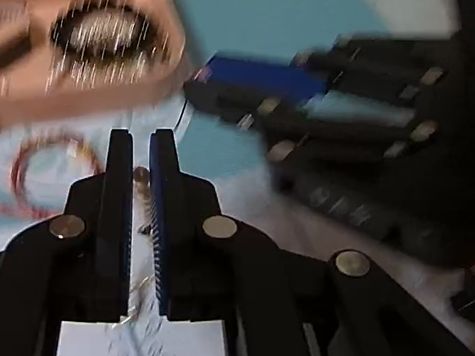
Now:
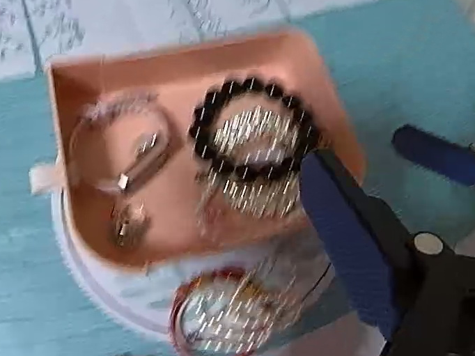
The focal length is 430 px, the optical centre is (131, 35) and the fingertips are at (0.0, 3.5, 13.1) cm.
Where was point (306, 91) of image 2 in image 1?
[150, 5]
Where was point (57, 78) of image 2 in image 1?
out of view
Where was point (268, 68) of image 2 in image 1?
out of view
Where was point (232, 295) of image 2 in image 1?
[65, 155]
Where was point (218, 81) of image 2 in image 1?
out of view
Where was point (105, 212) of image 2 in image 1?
out of view
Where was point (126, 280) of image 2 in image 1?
out of view
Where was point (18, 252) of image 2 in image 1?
out of view
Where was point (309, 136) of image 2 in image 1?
[144, 35]
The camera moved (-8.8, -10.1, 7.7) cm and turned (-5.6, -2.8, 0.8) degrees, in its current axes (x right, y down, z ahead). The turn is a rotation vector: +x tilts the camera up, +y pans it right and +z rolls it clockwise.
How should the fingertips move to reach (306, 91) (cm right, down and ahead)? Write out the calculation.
In image 1: (150, 5)
Lens distortion: too large to triangulate
Depth by eye: about 28.4 cm
Right of the camera: about 12.3 cm
Down from the camera: about 4.0 cm
Offset = (right, down, depth) - fingertips = (12.3, 4.0, 28.4) - (0.0, 3.5, 13.1) = (12.3, 0.5, 15.3) cm
Between the fingers? no
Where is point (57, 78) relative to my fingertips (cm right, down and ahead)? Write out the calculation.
In image 1: out of view, so can't triangulate
Depth by eye: about 26.1 cm
Right of the camera = (x - centre x) * depth / focal length = (57 - 131) * 26.1 / 430 = -4.5 cm
Down from the camera = (y - centre y) * depth / focal length = (78 - 35) * 26.1 / 430 = 2.6 cm
Offset = (right, down, depth) - fingertips = (-4.5, 2.6, 26.1) - (0.0, 3.5, 13.1) = (-4.5, -0.9, 13.0) cm
Between the fingers? no
